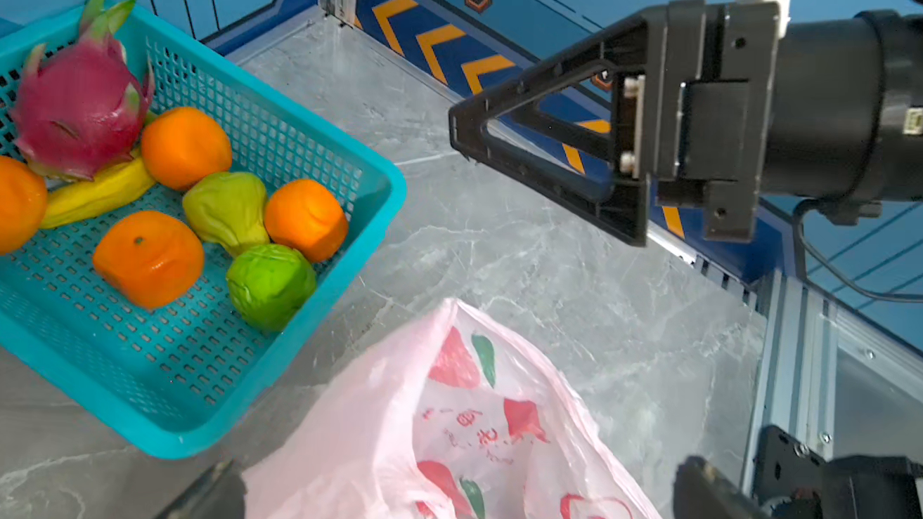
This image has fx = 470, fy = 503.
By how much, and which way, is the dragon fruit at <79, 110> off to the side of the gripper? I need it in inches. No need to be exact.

12 inches left

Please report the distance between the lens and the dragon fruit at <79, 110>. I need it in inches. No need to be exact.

around 15 inches

